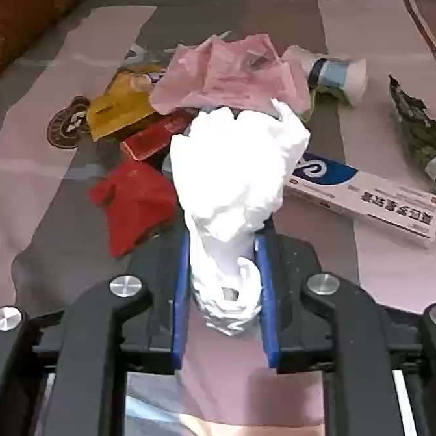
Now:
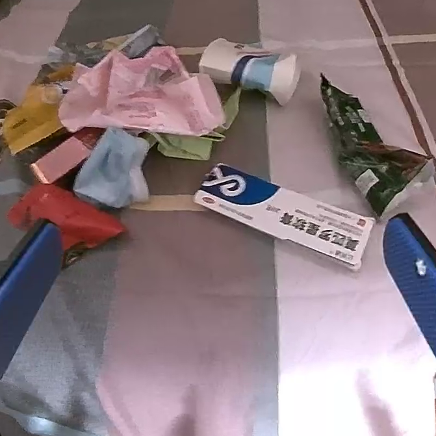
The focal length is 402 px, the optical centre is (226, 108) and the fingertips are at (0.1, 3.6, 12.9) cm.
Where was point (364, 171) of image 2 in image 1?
[432, 158]
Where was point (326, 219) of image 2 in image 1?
[402, 197]
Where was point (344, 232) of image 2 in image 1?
[420, 209]
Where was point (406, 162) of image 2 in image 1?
out of view
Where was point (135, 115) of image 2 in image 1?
[229, 97]
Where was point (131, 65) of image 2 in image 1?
[230, 47]
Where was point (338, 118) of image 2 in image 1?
[408, 111]
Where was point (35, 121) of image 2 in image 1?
[121, 108]
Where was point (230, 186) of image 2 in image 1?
[313, 169]
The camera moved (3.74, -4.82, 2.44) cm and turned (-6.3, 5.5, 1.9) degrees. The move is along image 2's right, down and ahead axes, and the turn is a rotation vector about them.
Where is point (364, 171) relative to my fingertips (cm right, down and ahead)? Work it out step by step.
Same point in image 1: (432, 158)
Lens distortion: large, but it has little effect on this depth
Corrected for the turn = (432, 158) rotated by (6.3, -5.5, -1.9) degrees = (385, 106)
Disparity in y = 106 − 171 = -65 px
Pixels from centre = 106 − 108 = -2 px
Depth = (focal length × move down − pixels from centre × move ahead) / disparity = (402 × (-4.82) − (-2) × 2.44) / (-65) = (-1937.64 − (-4.88)) / (-65) = -1932.76 / (-65) = 29.7 cm
Right of the camera ≈ 10.8 cm
Down from the camera ≈ 4.9 cm
Offset = (right, down, depth) − fingertips = (10.8, 4.9, 29.7) − (0.1, 3.6, 12.9) = (10.7, 1.3, 16.8) cm
Between the fingers? no
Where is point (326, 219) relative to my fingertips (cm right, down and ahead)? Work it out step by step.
Same point in image 1: (402, 197)
Lens distortion: large, but it has little effect on this depth
Corrected for the turn = (402, 197) rotated by (6.3, -5.5, -1.9) degrees = (357, 144)
Disparity in y = 144 − 219 = -75 px
Pixels from centre = 144 − 108 = 36 px
Depth = (focal length × move down − pixels from centre × move ahead) / disparity = (402 × (-4.82) − 36 × 2.44) / (-75) = (-1937.64 − 87.84) / (-75) = -2025.48 / (-75) = 27.0 cm
Right of the camera ≈ 7.1 cm
Down from the camera ≈ 7.8 cm
Offset = (right, down, depth) − fingertips = (7.1, 7.8, 27.0) − (0.1, 3.6, 12.9) = (7.0, 4.2, 14.1) cm
Between the fingers? no
